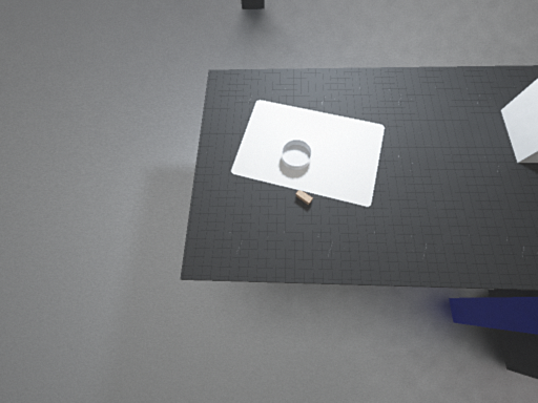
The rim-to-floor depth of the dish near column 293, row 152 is 43 mm.
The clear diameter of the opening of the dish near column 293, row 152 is 135 mm.
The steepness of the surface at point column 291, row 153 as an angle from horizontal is 1°.
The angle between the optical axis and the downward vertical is 20°.
